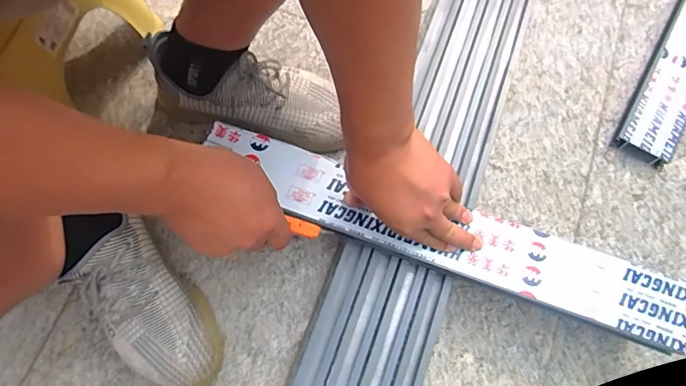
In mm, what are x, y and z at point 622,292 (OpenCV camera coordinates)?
(318, 114, 529)

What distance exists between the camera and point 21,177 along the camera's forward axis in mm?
287

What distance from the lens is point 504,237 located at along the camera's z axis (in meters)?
0.55

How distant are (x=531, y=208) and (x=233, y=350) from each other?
17.52 inches

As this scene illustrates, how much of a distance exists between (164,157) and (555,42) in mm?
652

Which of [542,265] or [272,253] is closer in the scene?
[542,265]

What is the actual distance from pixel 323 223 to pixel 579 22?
1.858 ft

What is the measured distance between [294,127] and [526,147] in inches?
13.54

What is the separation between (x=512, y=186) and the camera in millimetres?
666

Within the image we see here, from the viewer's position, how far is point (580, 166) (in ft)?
2.23

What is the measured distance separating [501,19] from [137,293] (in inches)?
24.45

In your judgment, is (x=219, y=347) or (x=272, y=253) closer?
(x=219, y=347)

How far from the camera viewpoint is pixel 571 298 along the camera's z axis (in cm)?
52.7

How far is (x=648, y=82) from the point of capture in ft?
2.27

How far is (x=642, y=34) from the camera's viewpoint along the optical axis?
29.59 inches

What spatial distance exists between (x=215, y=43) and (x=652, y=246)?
63.6cm

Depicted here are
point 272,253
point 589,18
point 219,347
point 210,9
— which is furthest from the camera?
point 589,18

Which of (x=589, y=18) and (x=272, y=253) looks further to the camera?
(x=589, y=18)

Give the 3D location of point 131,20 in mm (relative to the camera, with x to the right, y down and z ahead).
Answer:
(-296, -241, 649)

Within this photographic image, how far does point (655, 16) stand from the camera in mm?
762

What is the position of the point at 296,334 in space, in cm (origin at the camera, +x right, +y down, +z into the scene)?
(-5.9, 18.0, 59.4)

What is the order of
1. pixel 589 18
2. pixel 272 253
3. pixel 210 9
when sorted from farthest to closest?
pixel 589 18 → pixel 272 253 → pixel 210 9

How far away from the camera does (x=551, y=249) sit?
54.0cm
